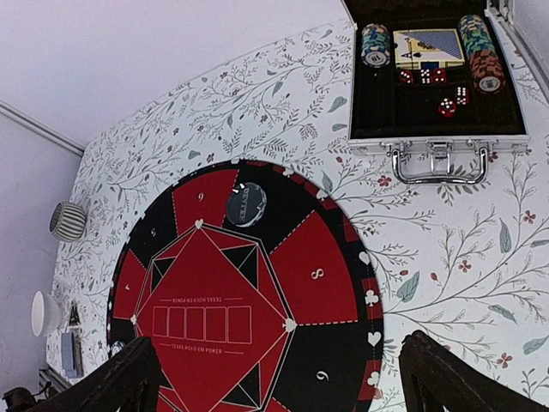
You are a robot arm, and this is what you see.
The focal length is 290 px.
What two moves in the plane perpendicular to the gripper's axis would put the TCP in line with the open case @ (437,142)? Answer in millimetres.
Right by 163 mm, then up by 32 mm

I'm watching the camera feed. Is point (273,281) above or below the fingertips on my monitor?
Above

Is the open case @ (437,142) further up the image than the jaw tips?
Yes

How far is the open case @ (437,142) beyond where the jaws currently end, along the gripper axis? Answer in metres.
Approximately 0.200 m

